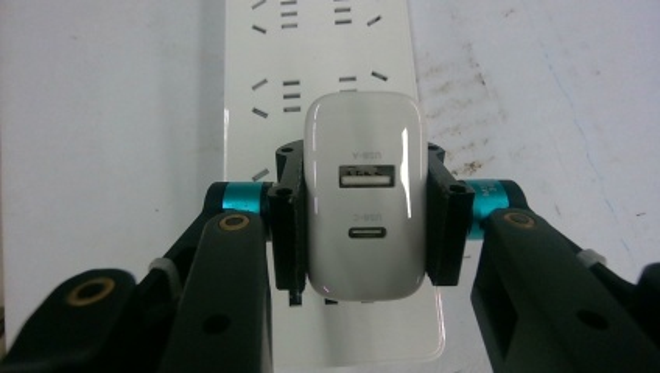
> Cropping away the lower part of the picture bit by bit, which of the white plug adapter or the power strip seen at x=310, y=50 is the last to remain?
the power strip
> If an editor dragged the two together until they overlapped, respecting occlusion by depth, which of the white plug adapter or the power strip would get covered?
the power strip
